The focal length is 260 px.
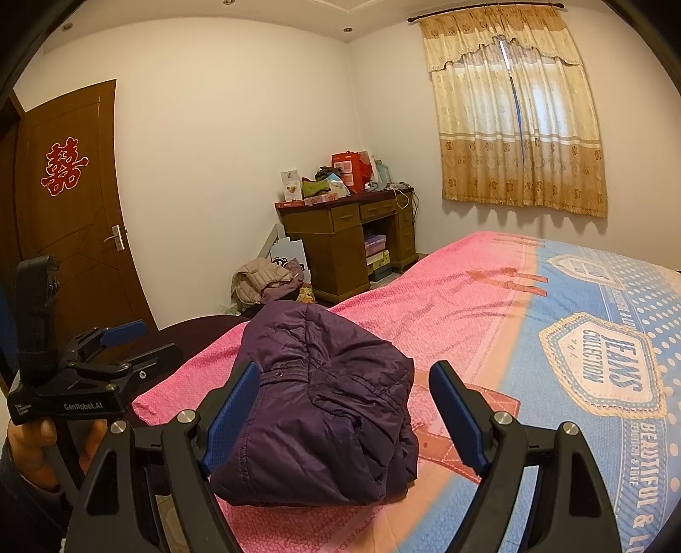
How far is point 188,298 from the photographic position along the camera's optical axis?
4.930 ft

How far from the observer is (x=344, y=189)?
1.876m

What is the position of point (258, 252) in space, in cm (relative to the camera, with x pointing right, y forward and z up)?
(-60.6, 181.3, 28.6)

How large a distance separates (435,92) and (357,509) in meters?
2.493

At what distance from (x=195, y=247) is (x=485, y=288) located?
5.262 feet

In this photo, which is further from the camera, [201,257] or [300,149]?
[300,149]

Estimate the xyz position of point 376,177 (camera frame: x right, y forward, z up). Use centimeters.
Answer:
(30.1, 218.1, 103.1)

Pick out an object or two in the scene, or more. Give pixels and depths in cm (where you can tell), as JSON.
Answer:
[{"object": "bed", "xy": [532, 323], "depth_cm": 43.5}, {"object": "brown door", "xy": [72, 204]}]

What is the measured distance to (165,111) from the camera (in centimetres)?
107.1

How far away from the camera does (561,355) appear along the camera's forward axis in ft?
1.085

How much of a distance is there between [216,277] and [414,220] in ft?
5.751

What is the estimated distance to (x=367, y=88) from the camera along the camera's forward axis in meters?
2.034

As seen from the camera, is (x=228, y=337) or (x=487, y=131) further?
(x=487, y=131)

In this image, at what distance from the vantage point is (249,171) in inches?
64.11

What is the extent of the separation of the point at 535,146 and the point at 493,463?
2151 millimetres

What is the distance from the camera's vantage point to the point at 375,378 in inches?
8.54

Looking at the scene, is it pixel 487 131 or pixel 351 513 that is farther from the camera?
pixel 487 131

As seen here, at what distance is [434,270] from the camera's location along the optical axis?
723 millimetres
